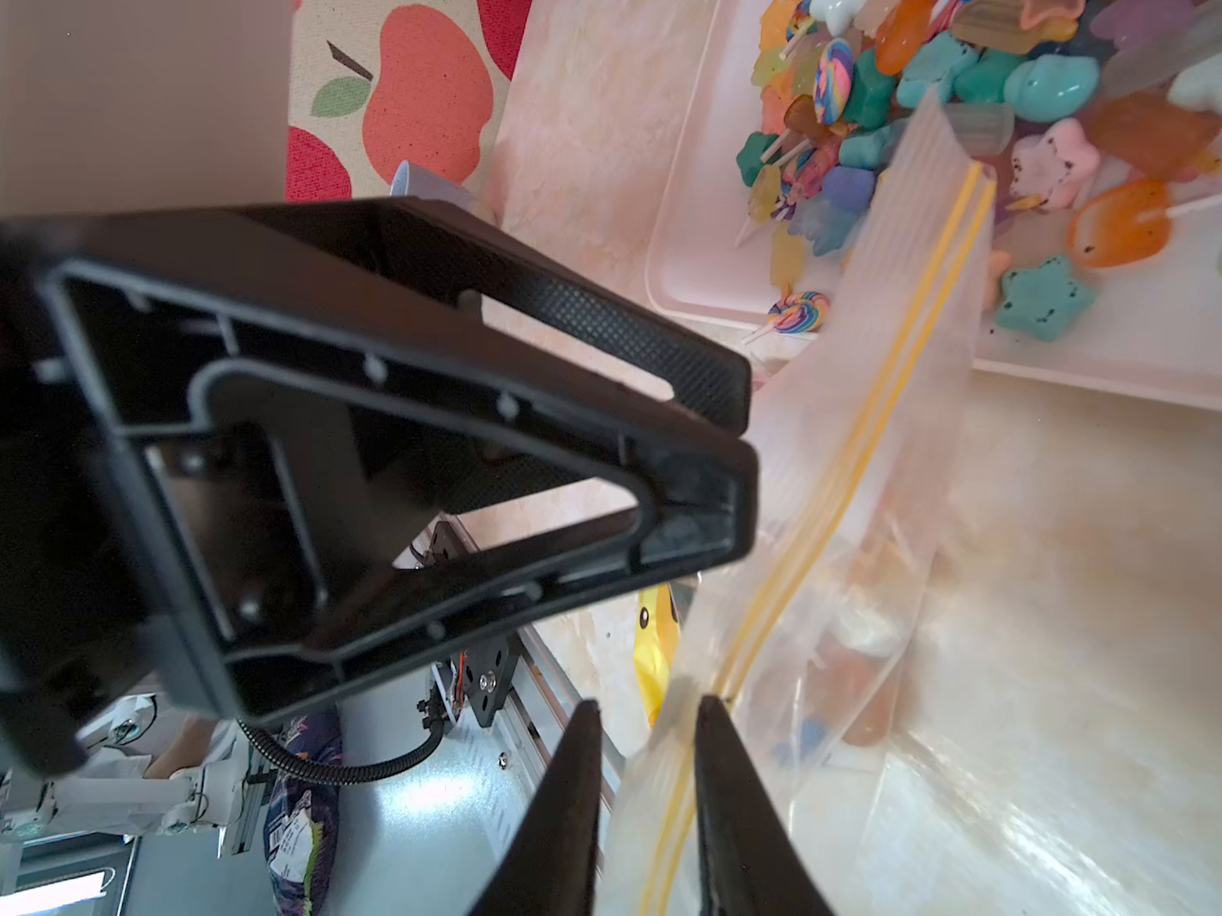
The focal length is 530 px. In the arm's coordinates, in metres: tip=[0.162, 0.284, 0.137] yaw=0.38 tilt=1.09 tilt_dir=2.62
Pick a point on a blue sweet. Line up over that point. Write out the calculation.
Blue sweet: pixel (1052, 86)
Going straight down, the gripper lands at: (938, 679)
Offset right in the image ≈ 0.068 m
Offset up in the image ≈ 0.154 m
Image right, in the arm's axes = (cos(yaw), sin(yaw)) = (cos(0.38), sin(0.38)) = (0.929, 0.371)
Image up, in the arm's axes = (-sin(yaw), cos(yaw)) = (-0.371, 0.929)
Move = offset right × image right + offset up × image up = 0.068 × (0.929, 0.371) + 0.154 × (-0.371, 0.929) = (0.006, 0.168) m
Goal = tip + move = (0.162, 0.284) + (0.006, 0.168) = (0.168, 0.452) m
Length of the move = √(0.006² + 0.168²) = 0.168 m
Lined up before moving (within 0.02 m)? 0.168 ≥ 0.02, so no
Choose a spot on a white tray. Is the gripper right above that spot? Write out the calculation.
White tray: pixel (1156, 340)
Going straight down, the gripper lands at: (938, 679)
Offset right in the image ≈ 0.072 m
Offset up in the image ≈ 0.085 m
Image right, in the arm's axes = (cos(yaw), sin(yaw)) = (cos(0.38), sin(0.38)) = (0.929, 0.371)
Image up, in the arm's axes = (-sin(yaw), cos(yaw)) = (-0.371, 0.929)
Move = offset right × image right + offset up × image up = 0.072 × (0.929, 0.371) + 0.085 × (-0.371, 0.929) = (0.035, 0.106) m
Goal = tip + move = (0.162, 0.284) + (0.035, 0.106) = (0.197, 0.390) m
Length of the move = √(0.035² + 0.106²) = 0.112 m
Lined up (within 0.02 m)? 0.112 ≥ 0.02, so no
